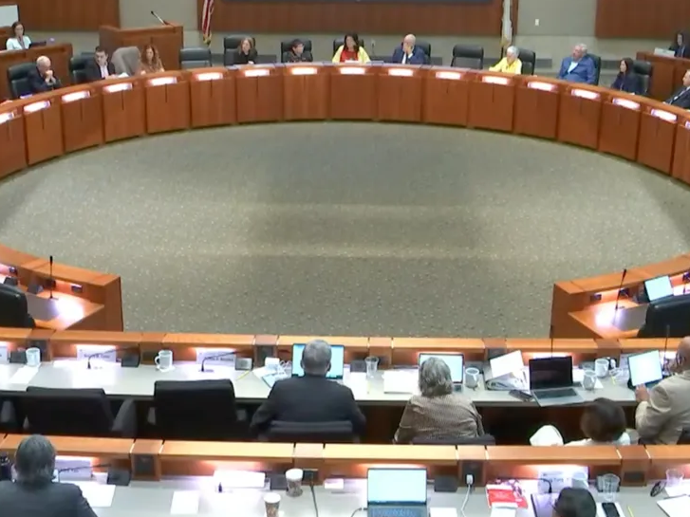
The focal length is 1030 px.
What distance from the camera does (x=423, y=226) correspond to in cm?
1048

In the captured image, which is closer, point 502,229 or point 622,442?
point 622,442

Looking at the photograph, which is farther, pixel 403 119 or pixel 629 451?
pixel 403 119

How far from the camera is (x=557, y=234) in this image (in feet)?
33.4

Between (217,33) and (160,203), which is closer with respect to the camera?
(160,203)

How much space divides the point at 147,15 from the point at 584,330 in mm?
14310

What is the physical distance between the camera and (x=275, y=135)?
14154 mm

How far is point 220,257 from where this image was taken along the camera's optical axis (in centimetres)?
952

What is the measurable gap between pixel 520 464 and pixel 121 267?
5241mm

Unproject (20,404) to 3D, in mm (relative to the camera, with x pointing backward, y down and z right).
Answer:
(-5696, 807, -1791)

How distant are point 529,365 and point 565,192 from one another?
576 cm

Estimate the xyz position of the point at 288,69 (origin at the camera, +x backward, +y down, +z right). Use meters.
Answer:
(-14.77, -2.71, -0.82)

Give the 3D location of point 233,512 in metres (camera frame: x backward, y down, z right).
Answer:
(-4.78, 1.18, -0.52)

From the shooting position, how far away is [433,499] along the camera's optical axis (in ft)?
16.0

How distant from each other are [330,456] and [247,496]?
0.44 meters

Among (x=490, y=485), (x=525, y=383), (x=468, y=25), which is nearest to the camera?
(x=490, y=485)

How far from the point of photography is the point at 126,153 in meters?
13.1

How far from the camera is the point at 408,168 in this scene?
12.6 m

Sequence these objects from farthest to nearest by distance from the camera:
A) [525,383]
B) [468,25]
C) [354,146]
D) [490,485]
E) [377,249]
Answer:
[468,25], [354,146], [377,249], [525,383], [490,485]

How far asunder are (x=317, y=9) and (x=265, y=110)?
15.9ft

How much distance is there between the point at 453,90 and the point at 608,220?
14.8ft

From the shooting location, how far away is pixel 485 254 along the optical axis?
9659mm

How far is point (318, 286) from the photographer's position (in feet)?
29.1
